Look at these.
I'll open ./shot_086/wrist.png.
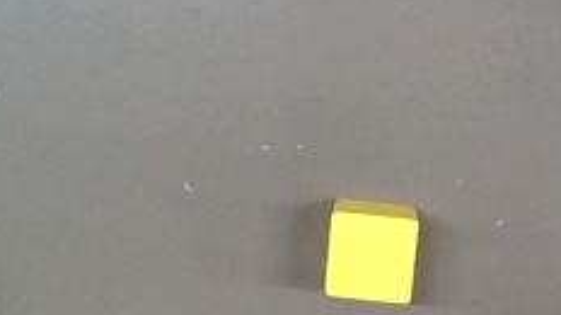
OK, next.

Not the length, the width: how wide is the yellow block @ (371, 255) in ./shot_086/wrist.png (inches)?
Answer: About 2.0 in
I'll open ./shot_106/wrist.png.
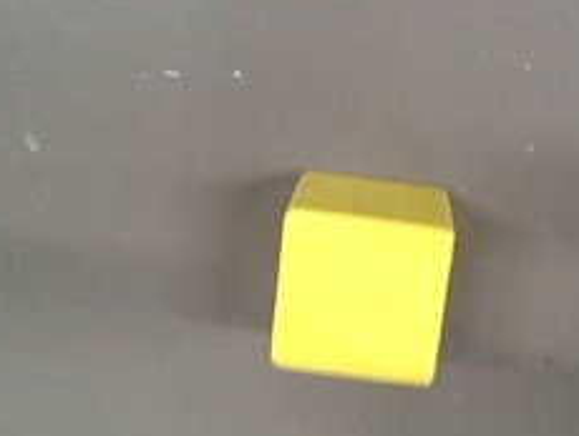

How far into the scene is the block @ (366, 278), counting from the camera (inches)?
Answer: About 11.3 in
